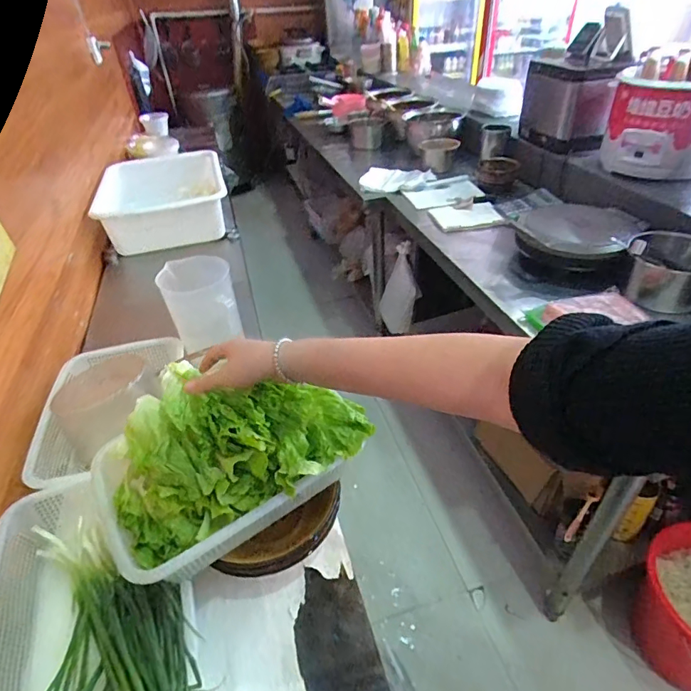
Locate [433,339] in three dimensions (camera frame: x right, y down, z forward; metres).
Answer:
(0.081, -0.006, 0.420)

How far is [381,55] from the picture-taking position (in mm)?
2407

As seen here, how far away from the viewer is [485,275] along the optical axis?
116.1 cm

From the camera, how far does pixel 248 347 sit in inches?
19.56

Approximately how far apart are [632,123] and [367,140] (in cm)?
94.3

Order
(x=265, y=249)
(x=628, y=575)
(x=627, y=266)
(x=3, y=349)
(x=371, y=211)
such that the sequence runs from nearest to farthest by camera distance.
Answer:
(x=3, y=349) → (x=627, y=266) → (x=628, y=575) → (x=371, y=211) → (x=265, y=249)

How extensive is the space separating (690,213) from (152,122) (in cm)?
219.2

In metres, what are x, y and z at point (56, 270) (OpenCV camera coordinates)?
(-0.597, -0.154, 0.943)

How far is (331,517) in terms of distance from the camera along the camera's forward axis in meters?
0.581

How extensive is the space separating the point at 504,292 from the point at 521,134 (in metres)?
0.770

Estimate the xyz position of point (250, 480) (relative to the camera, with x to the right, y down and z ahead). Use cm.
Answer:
(-10.4, 14.8, 50.0)

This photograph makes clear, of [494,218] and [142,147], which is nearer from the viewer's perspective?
[494,218]

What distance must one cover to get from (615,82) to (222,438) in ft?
4.356

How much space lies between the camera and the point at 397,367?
425 mm

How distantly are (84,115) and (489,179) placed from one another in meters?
1.196

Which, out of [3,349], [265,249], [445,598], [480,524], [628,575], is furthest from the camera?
[265,249]

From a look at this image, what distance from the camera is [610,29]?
123.9 centimetres

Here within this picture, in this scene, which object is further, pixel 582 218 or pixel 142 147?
pixel 142 147

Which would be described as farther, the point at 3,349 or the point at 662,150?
the point at 662,150

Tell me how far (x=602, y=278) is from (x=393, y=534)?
0.902 meters

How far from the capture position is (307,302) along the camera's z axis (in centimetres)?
207.9

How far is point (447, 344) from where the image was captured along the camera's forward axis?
41.1 cm

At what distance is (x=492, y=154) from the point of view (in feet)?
4.855
